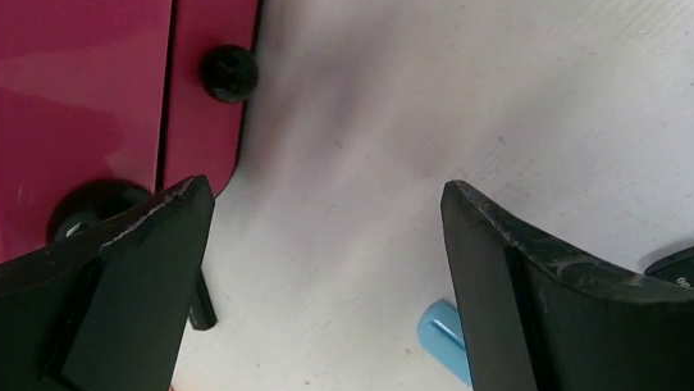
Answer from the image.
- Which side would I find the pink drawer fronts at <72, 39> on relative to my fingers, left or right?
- The pink drawer fronts at <72, 39>? left.
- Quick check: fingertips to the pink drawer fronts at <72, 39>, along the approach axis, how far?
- 2.0 inches more.
